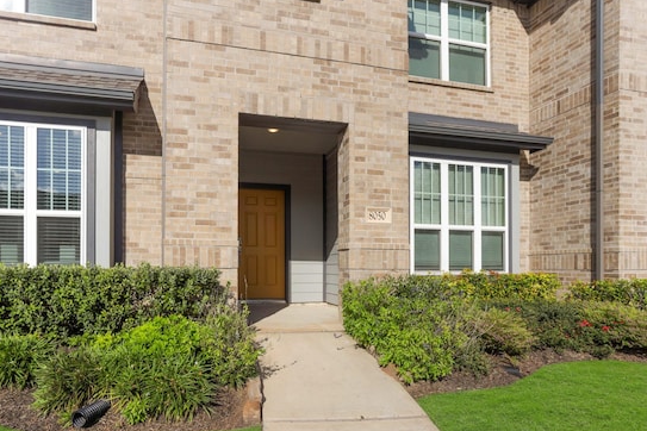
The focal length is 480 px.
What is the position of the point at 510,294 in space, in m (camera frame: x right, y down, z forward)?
(3.30, 1.40, 8.69)

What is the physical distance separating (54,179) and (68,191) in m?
0.23

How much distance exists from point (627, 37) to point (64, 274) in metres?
9.63

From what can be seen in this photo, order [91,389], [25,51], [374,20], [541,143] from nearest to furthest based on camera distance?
[91,389], [25,51], [374,20], [541,143]

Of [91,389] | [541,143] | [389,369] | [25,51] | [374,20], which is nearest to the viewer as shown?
[91,389]

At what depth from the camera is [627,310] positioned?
23.0ft

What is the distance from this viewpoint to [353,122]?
7487mm

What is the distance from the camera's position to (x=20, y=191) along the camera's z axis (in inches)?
237

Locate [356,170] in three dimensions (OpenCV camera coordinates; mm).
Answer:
(508, -685, 7457)

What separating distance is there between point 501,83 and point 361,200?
4817 millimetres

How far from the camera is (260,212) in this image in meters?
9.68

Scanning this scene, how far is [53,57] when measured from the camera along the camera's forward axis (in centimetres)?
666

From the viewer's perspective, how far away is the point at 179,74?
6.74 m

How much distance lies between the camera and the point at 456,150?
362 inches

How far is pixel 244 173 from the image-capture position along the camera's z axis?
31.0 feet

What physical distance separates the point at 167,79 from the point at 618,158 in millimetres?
7556

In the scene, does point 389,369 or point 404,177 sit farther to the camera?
point 404,177

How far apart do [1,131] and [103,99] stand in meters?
1.32

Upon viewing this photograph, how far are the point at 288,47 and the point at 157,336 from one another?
4.62 m

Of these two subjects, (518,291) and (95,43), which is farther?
(518,291)

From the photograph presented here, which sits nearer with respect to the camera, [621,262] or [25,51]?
[25,51]

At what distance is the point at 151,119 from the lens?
6978 millimetres

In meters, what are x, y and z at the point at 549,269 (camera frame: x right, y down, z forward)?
(4.37, 1.05, 9.56)
